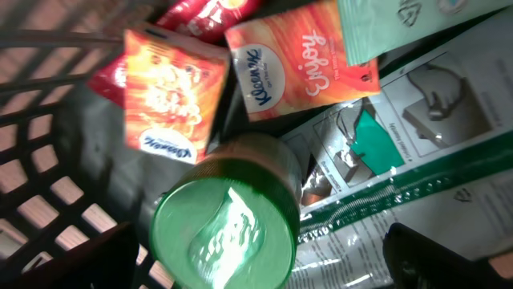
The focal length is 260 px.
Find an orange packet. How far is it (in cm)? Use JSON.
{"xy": [177, 65], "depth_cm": 13.0}
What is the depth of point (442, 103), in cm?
14.3
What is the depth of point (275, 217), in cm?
10.3
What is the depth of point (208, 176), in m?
0.105
